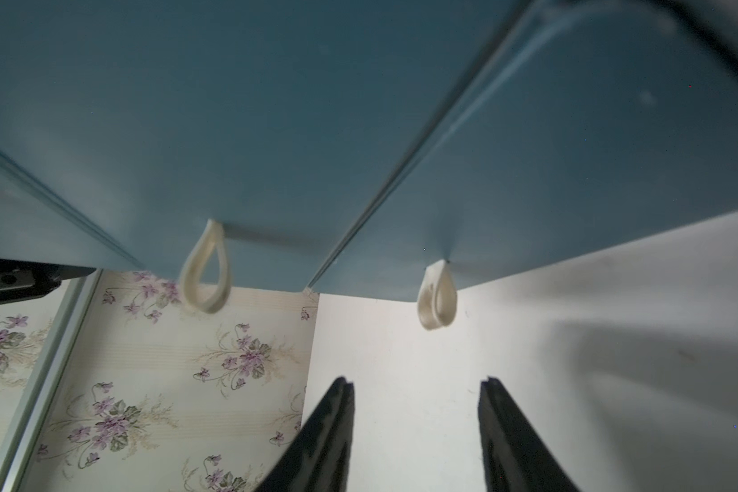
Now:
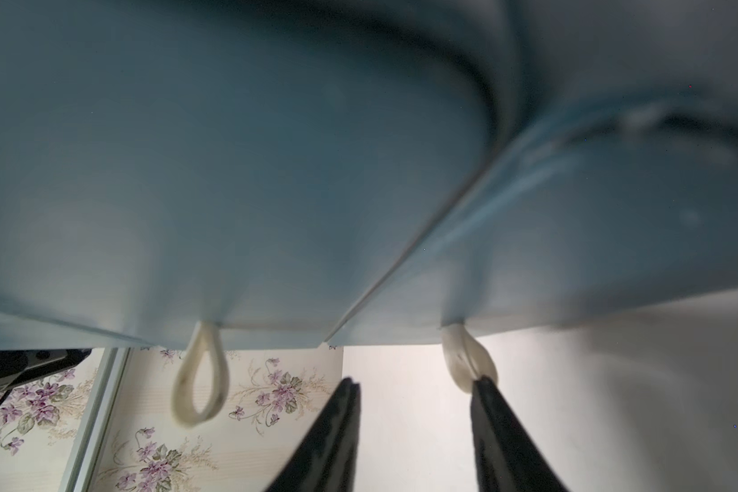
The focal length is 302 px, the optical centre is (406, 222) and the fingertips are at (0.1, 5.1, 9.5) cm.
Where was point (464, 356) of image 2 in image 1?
[434, 288]
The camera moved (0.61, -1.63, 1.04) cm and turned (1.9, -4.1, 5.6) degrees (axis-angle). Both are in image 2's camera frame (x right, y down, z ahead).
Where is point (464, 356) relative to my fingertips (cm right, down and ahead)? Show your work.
In image 1: (434, 288)
Lens distortion: small
With the camera's turn undone = (434, 288) rotated by (-1.9, 4.1, -5.6) degrees = (463, 295)
Disparity in y = 295 − 356 = -61 px
Pixels from centre = 295 − 222 = 73 px
Depth = (focal length × move down − pixels from centre × move ahead) / disparity = (302 × (-1.63) − 73 × 1.04) / (-61) = (-492.26 − 75.92) / (-61) = -568.18 / (-61) = 9.3 cm
Right of the camera ≈ 1.8 cm
Down from the camera ≈ 3.9 cm
From the fingertips = (right, down, depth) − fingertips = (1.8, 3.9, 9.3) − (0.1, 5.1, 9.5) = (1.7, -1.2, -0.2) cm
Would the fingertips close on that exact spot? maybe
